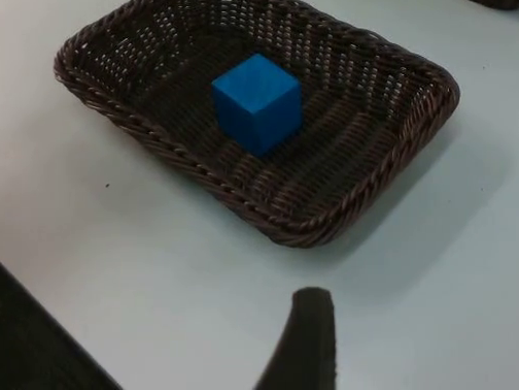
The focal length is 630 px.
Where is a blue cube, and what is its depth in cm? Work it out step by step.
Position in the image: (256, 95)
Endpoints: (232, 68), (284, 138)
Apparent span = sqrt((284 - 232)^2 + (138 - 68)^2) = 87 px
Real span ≈ 6.9 cm
Depth = focal length * real span / apparent span = 630 * 6.9 / 87 = 50.0 cm
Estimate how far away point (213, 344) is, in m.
0.407
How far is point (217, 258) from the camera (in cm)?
44.9
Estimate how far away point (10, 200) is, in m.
0.495
